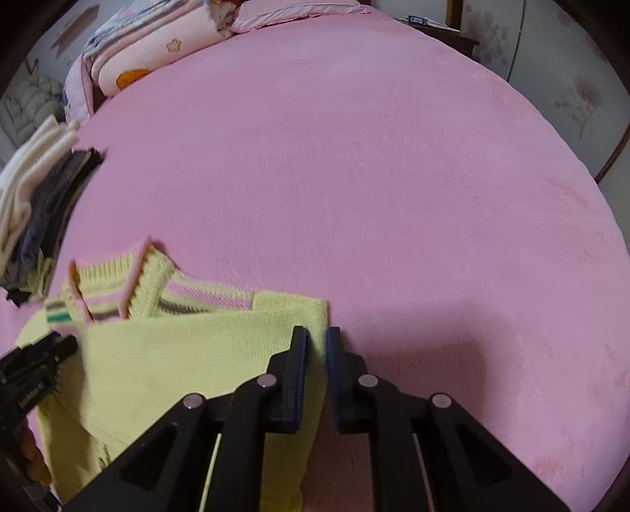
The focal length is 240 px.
- Point to the pink bed.
- column 374, row 177
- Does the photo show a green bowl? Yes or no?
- No.
- Checking: how far is the sweater seen at column 189, row 354 from my camera right now? Round it.
- Around 12 centimeters.
